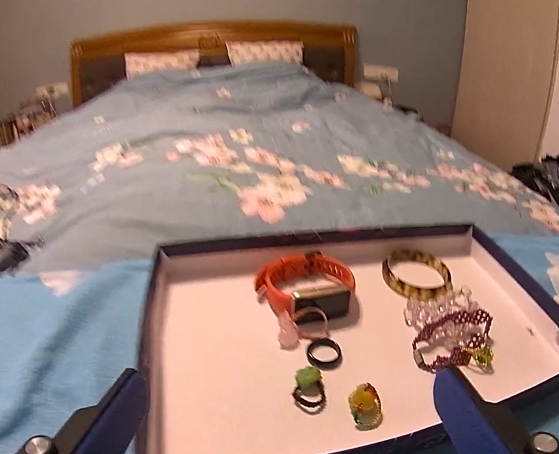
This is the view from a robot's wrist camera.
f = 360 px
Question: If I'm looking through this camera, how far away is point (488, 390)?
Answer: 7.2 in.

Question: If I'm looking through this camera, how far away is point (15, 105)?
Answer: 75.4 in.

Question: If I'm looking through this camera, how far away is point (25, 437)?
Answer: 5.5 in.

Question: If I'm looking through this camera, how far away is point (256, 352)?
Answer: 8.5 in.

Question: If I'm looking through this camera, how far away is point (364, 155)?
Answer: 36.7 in.

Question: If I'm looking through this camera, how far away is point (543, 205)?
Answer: 27.6 in.

